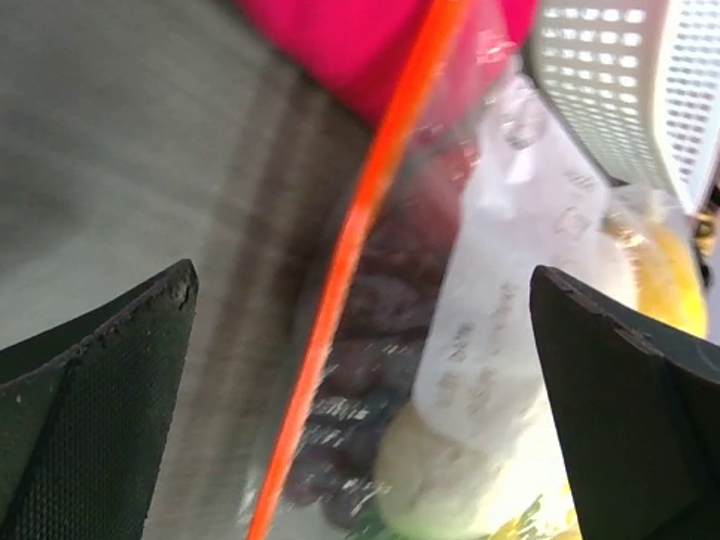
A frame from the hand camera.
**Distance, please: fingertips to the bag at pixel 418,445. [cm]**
8.4 centimeters

